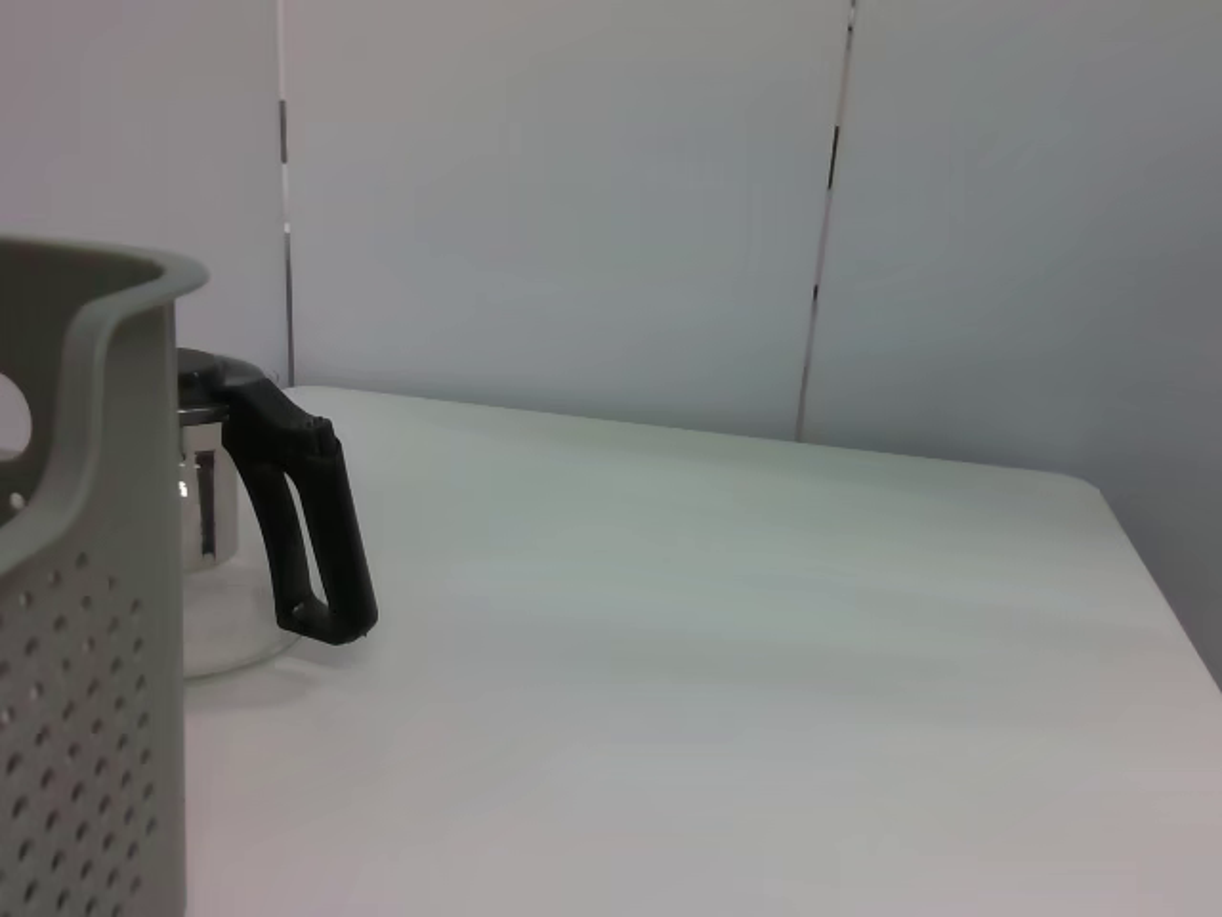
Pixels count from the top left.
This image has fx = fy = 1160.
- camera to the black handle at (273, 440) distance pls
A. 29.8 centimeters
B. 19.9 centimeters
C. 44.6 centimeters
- C. 44.6 centimeters
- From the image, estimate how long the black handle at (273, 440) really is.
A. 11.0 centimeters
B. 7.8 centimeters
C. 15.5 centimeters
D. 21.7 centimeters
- A. 11.0 centimeters
